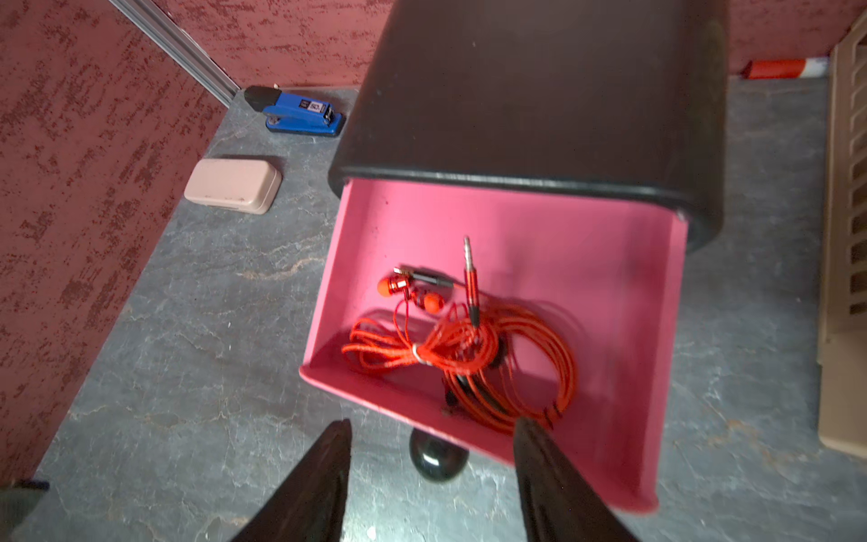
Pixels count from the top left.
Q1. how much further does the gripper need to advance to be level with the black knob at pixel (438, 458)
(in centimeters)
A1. Approx. 2.8 centimeters.

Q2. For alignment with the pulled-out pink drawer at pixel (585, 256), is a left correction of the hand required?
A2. No.

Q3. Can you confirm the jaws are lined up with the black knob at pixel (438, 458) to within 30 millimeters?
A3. No.

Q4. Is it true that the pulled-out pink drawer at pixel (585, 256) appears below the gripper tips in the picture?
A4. No.

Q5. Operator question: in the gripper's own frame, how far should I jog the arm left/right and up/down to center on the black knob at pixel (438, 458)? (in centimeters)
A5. The gripper should go 0.4 centimeters right and 5.2 centimeters down.

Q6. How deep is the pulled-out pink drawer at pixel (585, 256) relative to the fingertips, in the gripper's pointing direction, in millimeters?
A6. Around 83 millimeters forward.

